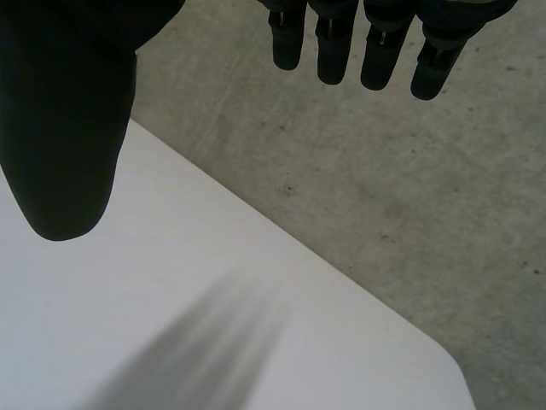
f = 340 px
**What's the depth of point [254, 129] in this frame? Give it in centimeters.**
Estimated at 66.7 centimeters.

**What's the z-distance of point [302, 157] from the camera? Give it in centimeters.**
The camera is 64.9 centimeters from point [302, 157].

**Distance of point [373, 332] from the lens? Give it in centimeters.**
The camera is 52.2 centimeters from point [373, 332].

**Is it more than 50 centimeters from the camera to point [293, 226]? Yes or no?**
yes

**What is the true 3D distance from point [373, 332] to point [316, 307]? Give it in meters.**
roughly 0.110 meters

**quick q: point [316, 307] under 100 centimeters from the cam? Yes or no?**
yes

